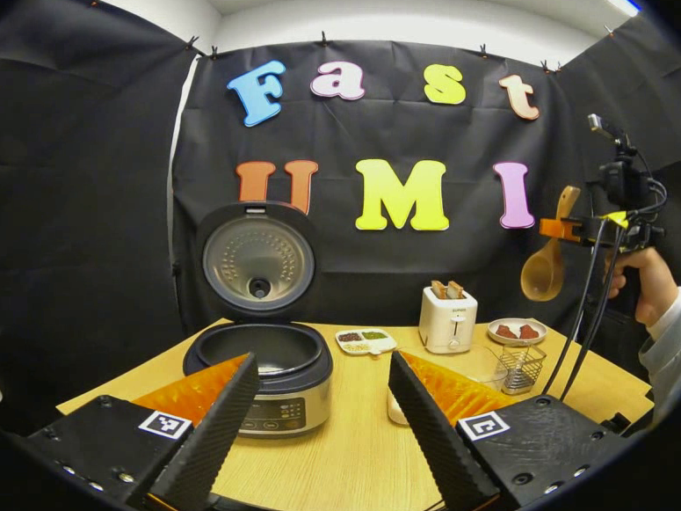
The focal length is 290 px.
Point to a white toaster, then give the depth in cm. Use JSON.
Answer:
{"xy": [447, 319], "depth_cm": 60.6}

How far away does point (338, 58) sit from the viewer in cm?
88.1

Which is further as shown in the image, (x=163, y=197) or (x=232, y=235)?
(x=163, y=197)

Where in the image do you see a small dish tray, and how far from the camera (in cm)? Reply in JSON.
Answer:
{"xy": [365, 340], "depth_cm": 71.8}

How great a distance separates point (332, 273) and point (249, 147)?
2.011 feet

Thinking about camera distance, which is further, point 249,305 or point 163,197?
point 163,197

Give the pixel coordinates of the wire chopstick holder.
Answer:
(522, 365)

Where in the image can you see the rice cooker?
(266, 369)

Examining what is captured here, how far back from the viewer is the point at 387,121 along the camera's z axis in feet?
2.953

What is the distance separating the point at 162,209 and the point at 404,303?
38.17 inches

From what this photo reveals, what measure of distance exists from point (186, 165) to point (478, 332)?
4.021 ft

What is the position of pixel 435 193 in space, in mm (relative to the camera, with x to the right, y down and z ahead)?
(334, -240, 920)

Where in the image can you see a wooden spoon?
(546,268)

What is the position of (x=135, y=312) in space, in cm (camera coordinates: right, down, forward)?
(-72.9, 24.9, 79.1)

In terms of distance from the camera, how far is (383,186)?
93.0 cm

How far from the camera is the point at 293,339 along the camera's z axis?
463mm

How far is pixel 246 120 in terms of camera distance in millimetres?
934

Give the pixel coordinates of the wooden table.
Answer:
(354, 453)

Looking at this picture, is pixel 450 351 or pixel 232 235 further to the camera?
pixel 450 351

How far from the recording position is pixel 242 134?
3.084ft

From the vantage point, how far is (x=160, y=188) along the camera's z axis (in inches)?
33.89

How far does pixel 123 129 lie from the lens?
2.128 feet

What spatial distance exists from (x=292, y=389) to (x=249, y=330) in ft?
0.661
